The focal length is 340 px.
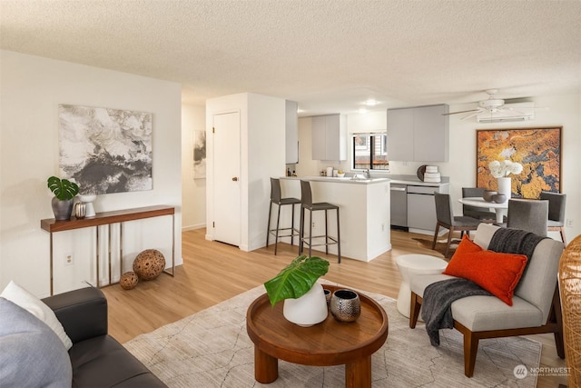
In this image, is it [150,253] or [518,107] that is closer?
[150,253]

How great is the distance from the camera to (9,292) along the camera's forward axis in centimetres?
160

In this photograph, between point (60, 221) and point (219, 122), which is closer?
point (60, 221)

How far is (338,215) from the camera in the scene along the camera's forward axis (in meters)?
4.46

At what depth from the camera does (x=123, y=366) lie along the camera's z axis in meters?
1.56

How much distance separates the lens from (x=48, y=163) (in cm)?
332

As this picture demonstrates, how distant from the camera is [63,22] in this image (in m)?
2.43

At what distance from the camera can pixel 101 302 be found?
6.26ft

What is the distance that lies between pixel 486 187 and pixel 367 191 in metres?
2.78

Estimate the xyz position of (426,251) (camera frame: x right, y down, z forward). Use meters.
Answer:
(1.96, 0.83, 4.98)

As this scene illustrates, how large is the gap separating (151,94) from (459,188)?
527 cm

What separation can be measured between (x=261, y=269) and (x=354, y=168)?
406 cm

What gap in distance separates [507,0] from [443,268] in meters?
1.89

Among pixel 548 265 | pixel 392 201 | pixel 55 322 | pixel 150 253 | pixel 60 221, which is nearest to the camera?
pixel 55 322

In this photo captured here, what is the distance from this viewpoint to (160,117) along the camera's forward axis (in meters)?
4.16

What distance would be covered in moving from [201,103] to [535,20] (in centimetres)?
472

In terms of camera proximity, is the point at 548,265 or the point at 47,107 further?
the point at 47,107

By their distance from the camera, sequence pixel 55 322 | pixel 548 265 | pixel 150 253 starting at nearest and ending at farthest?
pixel 55 322
pixel 548 265
pixel 150 253

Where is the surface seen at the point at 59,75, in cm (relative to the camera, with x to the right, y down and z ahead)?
(-225, -115, 336)

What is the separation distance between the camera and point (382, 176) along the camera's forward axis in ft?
23.1

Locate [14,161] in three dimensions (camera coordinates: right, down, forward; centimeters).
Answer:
(-249, -29, 311)

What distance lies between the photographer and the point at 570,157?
17.1 feet

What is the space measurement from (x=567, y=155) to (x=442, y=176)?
1.81 m
